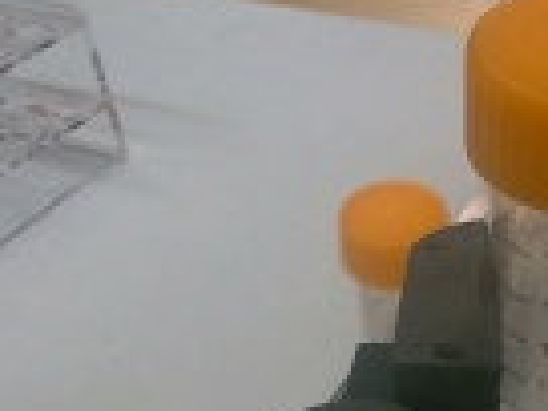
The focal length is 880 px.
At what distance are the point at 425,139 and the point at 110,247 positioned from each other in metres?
0.152

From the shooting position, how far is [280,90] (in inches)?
19.26

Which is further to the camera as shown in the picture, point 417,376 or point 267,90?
point 267,90

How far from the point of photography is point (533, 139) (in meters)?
0.060

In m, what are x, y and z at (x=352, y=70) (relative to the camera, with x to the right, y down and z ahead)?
(0.045, -0.074, 0.496)

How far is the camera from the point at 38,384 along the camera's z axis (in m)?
0.333

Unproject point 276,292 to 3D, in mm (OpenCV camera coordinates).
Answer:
(2, 34, 352)

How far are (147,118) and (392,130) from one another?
5.03 inches

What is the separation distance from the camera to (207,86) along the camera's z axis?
0.503 metres

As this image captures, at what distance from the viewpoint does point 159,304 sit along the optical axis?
35.8 cm

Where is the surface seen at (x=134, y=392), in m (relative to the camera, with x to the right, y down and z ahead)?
(-0.047, 0.065, 0.320)

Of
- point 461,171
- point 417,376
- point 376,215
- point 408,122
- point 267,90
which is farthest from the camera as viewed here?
point 267,90

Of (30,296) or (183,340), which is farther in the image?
(30,296)

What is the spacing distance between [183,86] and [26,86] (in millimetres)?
85

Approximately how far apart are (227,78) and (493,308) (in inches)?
17.27

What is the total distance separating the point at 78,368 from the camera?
33.6 cm

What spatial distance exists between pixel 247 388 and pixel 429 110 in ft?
0.653

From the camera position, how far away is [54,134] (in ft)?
1.373

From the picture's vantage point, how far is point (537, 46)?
0.208ft

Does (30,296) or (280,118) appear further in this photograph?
(280,118)

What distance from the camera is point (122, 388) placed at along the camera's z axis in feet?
1.058

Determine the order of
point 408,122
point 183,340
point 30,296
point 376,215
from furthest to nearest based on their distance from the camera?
point 408,122 > point 30,296 > point 183,340 > point 376,215

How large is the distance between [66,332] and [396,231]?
221 mm
